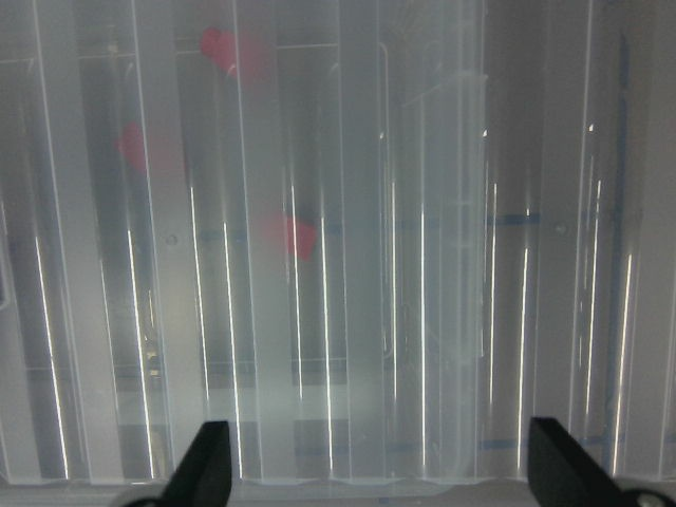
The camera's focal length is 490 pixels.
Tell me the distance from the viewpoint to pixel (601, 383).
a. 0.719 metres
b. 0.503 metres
b
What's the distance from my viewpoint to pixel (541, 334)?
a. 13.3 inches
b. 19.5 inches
b
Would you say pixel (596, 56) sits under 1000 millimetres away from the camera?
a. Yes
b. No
a
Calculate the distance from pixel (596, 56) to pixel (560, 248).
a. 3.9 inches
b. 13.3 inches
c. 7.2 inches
c
